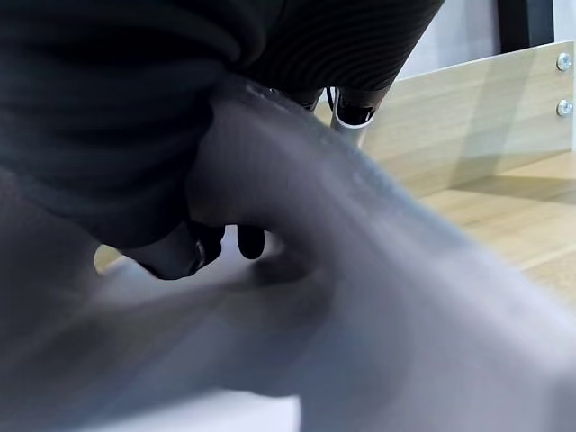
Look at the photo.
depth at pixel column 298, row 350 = 4 inches.
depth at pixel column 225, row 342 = 5 inches.
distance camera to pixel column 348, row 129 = 4 inches.
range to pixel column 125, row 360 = 5 inches.
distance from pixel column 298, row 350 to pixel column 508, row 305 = 3 inches.
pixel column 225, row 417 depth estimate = 4 inches.
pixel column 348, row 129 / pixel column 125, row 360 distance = 5 inches.
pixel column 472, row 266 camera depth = 3 inches.
